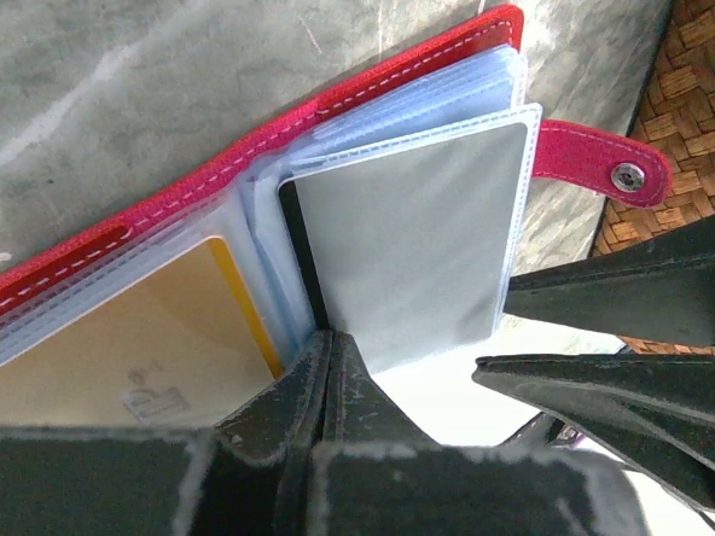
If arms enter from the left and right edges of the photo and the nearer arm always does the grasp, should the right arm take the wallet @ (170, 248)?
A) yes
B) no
B
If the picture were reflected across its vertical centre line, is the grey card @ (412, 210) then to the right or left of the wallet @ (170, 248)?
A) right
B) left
B
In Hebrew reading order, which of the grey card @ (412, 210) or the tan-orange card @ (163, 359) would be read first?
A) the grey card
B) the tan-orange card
A
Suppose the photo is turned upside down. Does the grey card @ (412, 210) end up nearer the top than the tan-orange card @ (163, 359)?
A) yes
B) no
B
